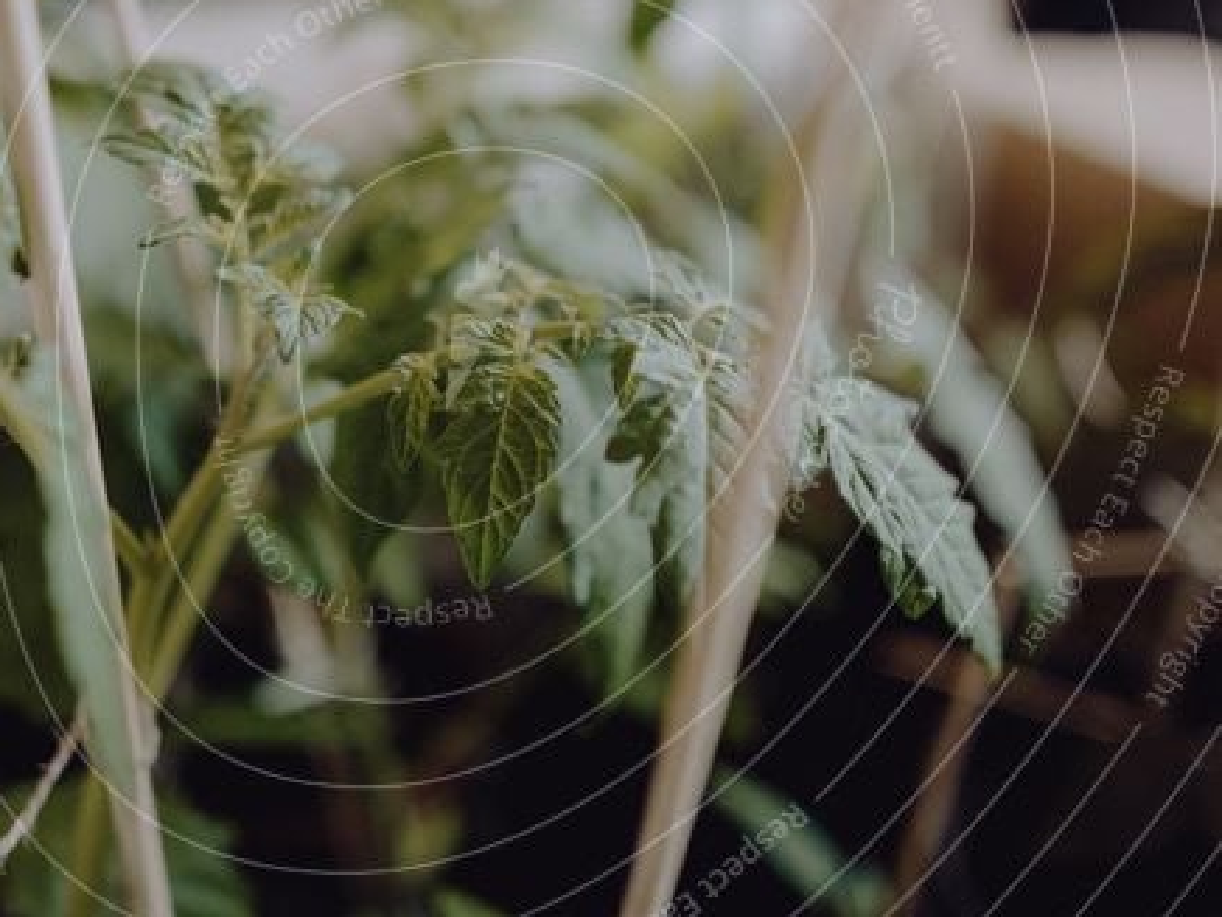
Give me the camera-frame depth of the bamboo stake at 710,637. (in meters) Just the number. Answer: 0.375
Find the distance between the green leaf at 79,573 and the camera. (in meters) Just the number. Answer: 0.394
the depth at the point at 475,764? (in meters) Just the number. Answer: 0.662
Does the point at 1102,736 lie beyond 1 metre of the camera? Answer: nope
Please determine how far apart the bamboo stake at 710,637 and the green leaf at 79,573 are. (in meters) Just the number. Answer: 0.098
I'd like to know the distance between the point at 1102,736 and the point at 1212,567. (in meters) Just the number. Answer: 0.050
